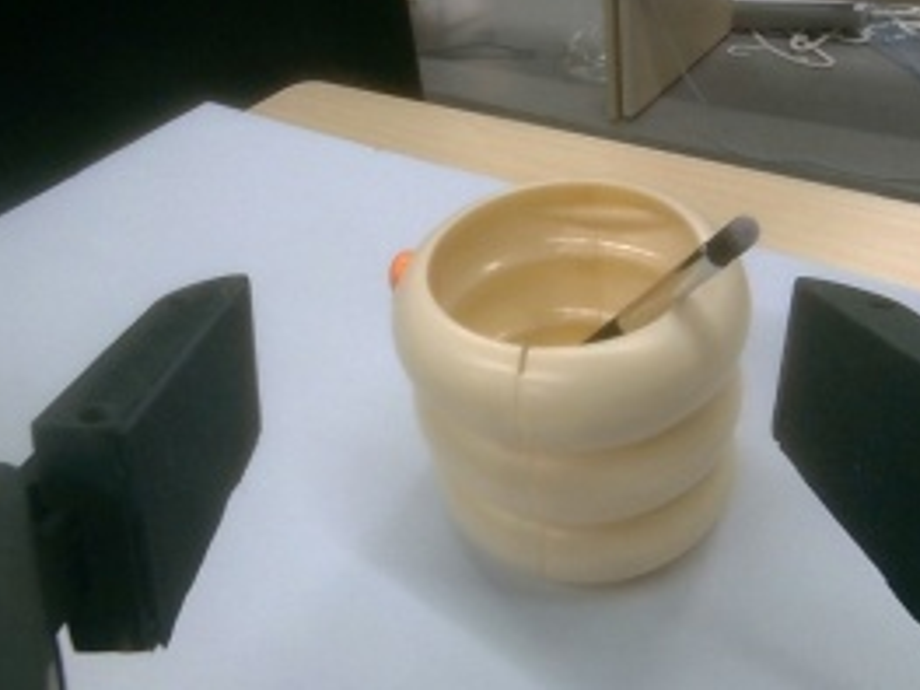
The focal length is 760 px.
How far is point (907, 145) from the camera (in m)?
1.561
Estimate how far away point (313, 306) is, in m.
0.384
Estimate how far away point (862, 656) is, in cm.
21.5
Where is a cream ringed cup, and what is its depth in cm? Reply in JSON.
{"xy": [568, 376], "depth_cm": 18.8}
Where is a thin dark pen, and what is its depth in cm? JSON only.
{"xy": [673, 281], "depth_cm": 19.4}
